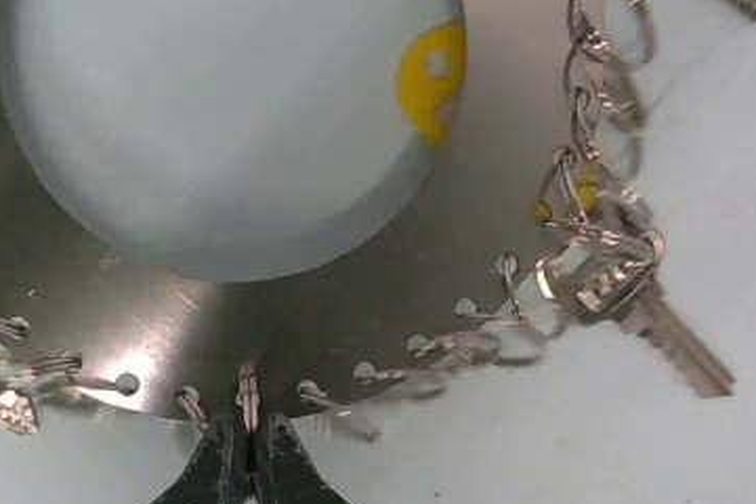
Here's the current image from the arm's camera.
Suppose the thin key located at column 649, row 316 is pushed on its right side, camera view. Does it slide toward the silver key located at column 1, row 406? Yes.
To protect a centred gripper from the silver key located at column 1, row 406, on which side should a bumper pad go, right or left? Left.
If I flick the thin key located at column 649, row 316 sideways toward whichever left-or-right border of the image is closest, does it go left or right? Right.
